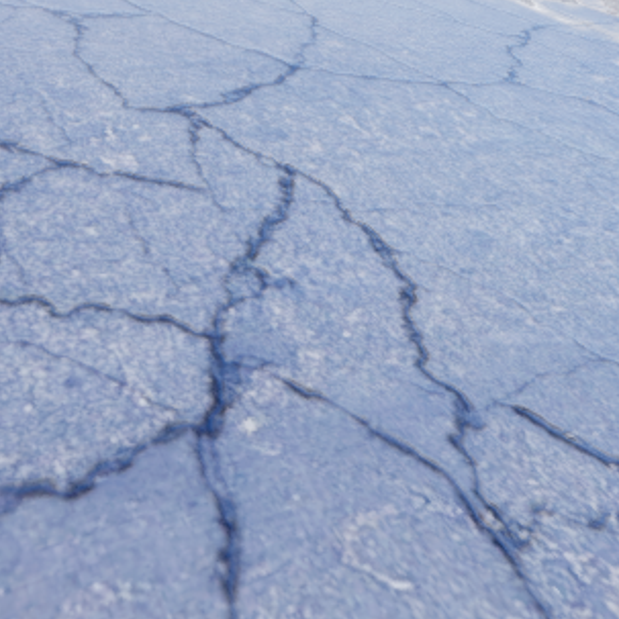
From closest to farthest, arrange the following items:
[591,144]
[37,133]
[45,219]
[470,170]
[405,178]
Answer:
[45,219] < [37,133] < [405,178] < [470,170] < [591,144]

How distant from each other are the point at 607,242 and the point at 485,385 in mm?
815

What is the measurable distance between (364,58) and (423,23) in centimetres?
85

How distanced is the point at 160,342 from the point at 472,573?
2.01 ft

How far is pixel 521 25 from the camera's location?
12.3ft

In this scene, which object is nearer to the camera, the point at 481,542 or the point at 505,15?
the point at 481,542

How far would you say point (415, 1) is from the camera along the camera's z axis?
372cm

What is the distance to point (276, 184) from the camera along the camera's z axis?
1669mm

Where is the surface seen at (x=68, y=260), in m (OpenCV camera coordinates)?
(-0.47, -0.09, 1.24)

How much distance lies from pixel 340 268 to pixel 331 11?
2.20 meters

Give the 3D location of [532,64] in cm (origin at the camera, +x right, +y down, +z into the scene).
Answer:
(102, -113, 313)

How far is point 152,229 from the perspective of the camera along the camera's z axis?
4.56 ft

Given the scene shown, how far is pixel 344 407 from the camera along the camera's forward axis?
1096mm

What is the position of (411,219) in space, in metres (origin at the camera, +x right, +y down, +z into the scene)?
(0.25, -0.22, 1.67)

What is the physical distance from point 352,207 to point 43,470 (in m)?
1.03

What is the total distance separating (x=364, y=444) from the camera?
1.04 meters

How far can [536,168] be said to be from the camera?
2119mm

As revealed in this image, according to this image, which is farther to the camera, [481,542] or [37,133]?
[37,133]

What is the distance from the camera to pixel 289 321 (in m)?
1.24

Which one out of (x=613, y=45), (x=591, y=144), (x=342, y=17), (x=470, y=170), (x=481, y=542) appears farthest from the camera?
(x=613, y=45)

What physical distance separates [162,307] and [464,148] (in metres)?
1.31

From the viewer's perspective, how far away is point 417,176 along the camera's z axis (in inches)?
74.3

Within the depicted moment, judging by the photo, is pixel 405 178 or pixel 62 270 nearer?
pixel 62 270
